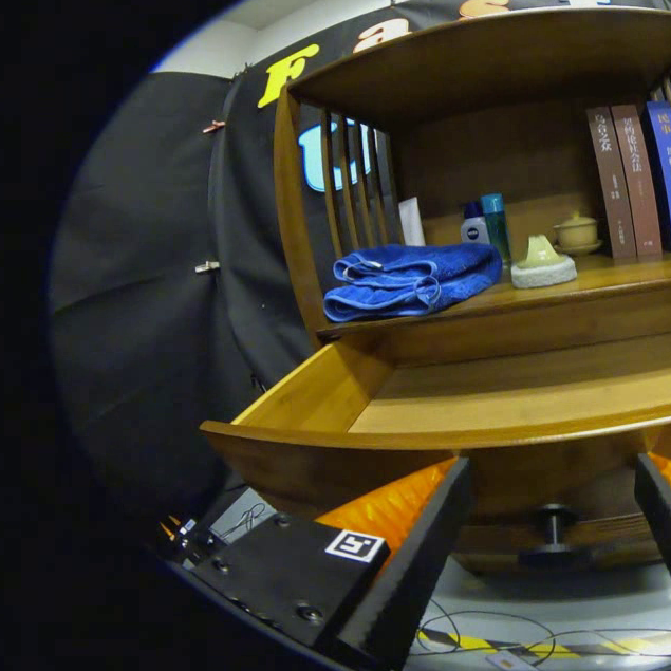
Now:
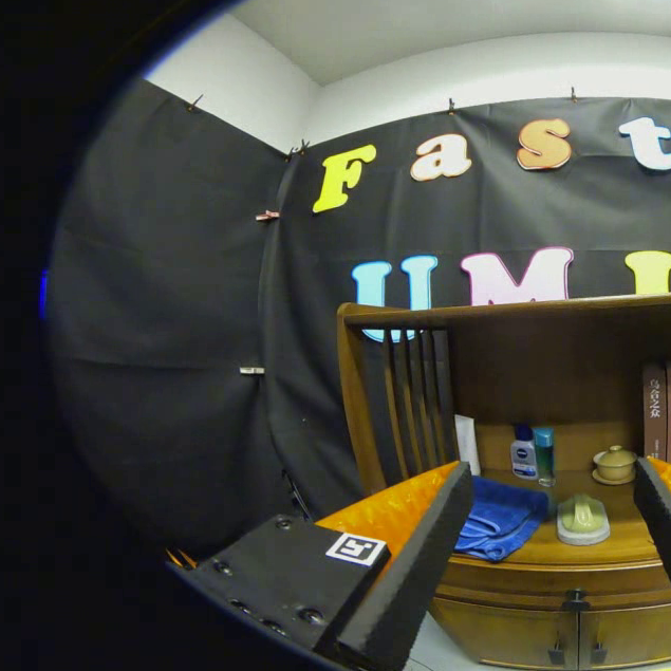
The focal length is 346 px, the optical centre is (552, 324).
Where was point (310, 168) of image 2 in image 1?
[254, 79]
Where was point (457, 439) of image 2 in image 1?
[401, 224]
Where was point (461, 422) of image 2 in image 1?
[405, 207]
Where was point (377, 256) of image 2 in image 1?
[321, 121]
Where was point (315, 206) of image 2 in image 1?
[260, 102]
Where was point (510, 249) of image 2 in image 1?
hidden
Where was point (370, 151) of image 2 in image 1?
[313, 49]
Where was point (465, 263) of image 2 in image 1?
hidden
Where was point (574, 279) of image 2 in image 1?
hidden
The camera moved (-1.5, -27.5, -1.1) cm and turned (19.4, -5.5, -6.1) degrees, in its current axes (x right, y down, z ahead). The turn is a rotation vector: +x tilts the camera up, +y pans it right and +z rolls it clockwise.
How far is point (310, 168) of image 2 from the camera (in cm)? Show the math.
Same point in image 1: (254, 79)
Lens distortion: too large to triangulate
Estimated depth ≈ 107.8 cm
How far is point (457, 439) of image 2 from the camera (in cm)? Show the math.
Same point in image 1: (401, 224)
Lens distortion: too large to triangulate
Estimated depth ≈ 62.4 cm
